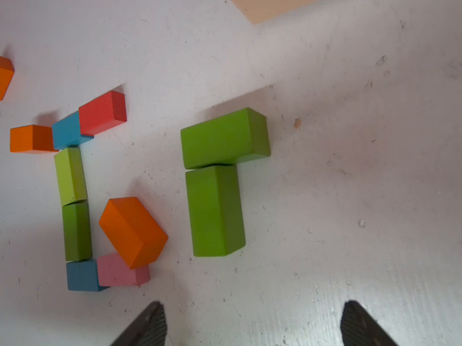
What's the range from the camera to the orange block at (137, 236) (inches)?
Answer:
~8.7 inches
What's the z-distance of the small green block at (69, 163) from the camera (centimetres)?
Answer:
~29.7 centimetres
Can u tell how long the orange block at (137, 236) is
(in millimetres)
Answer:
~68 millimetres
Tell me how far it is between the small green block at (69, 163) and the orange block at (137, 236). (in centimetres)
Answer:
~15.2 centimetres
